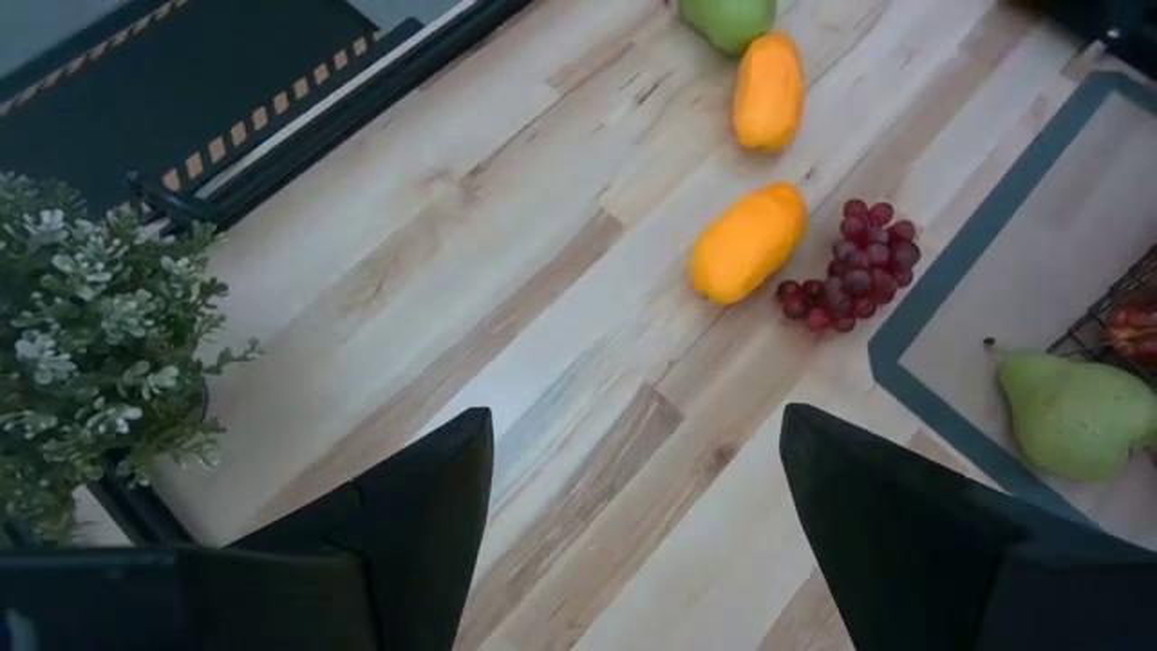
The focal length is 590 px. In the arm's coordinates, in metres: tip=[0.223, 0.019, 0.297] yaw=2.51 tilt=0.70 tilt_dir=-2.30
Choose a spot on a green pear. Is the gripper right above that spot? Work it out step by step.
Green pear: at (1081, 405)
Where the gripper would land: (562, 514)
Error right in the picture ≈ 0.327 m
Error up in the picture ≈ 0.063 m
Picture right, in the arm's axes = (cos(yaw), sin(yaw)) = (cos(2.51), sin(2.51)) = (-0.807, 0.590)
Picture up, in the arm's axes = (-sin(yaw), cos(yaw)) = (-0.590, -0.807)
Move = error right * picture right + error up * picture up = 0.327 * (-0.807, 0.590) + 0.063 * (-0.590, -0.807) = (-0.301, 0.142) m
New position = tip + move = (0.223, 0.019) + (-0.301, 0.142) = (-0.078, 0.161) m
Length of the move = sqrt((-0.301)^2 + 0.142^2) = 0.333 m
Lined up (within 0.02 m)? 0.333 >= 0.02, so no
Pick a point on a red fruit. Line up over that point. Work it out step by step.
Red fruit: at (881, 214)
Where the gripper would land: (562, 514)
Error right in the picture ≈ 0.241 m
Error up in the picture ≈ 0.220 m
Picture right, in the arm's axes = (cos(yaw), sin(yaw)) = (cos(2.51), sin(2.51)) = (-0.807, 0.590)
Picture up, in the arm's axes = (-sin(yaw), cos(yaw)) = (-0.590, -0.807)
Move = error right * picture right + error up * picture up = 0.241 * (-0.807, 0.590) + 0.220 * (-0.590, -0.807) = (-0.324, -0.035) m
New position = tip + move = (0.223, 0.019) + (-0.324, -0.035) = (-0.101, -0.016) m
Length of the move = sqrt((-0.324)^2 + (-0.035)^2) = 0.326 m
Lined up to begin with (within 0.02 m)? 0.326 >= 0.02, so no
